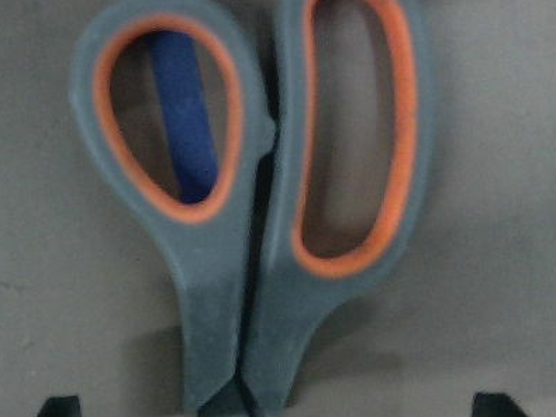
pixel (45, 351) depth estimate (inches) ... 6
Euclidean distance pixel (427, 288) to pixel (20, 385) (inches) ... 4
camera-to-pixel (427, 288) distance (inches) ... 6
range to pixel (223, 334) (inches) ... 6
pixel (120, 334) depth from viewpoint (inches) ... 6
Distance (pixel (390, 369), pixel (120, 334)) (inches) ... 3
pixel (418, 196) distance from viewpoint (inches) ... 6
